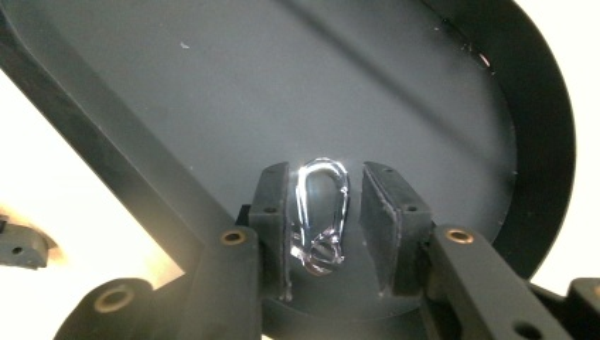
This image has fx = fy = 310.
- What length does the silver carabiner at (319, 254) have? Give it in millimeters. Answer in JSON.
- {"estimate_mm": 49}
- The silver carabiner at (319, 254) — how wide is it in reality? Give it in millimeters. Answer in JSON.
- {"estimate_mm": 18}
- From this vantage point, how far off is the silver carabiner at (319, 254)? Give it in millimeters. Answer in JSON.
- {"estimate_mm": 118}
